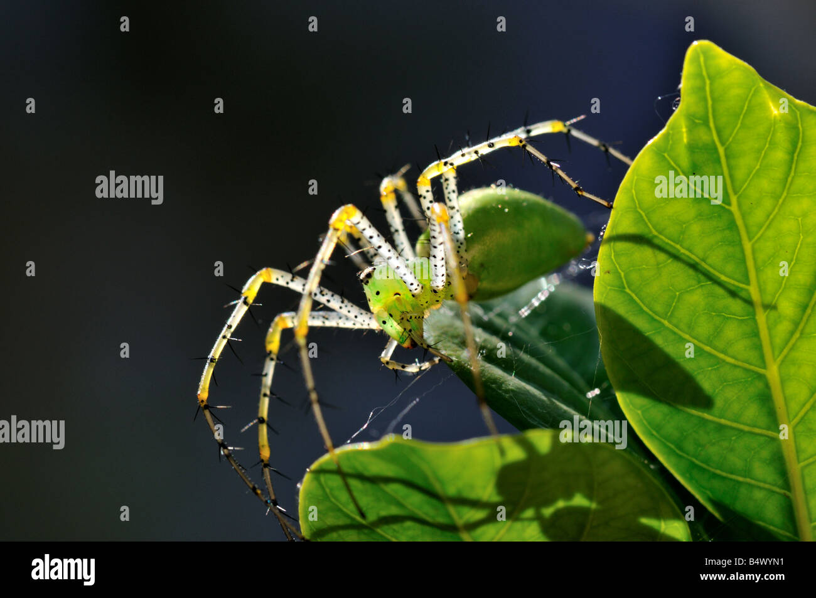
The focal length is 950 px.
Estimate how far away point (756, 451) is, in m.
0.038
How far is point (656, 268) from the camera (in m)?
0.038
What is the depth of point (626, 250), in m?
0.038
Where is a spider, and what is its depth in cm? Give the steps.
Location: (407, 280)
Edges: (214, 437), (589, 136)
Size in the image = sqrt((589 - 214)^2 + (437 - 136)^2) = 481 px
True size: about 3.1 cm
Depth = focal length * true size / size in the image = 950 * 3.1 / 481 = 6.1 cm
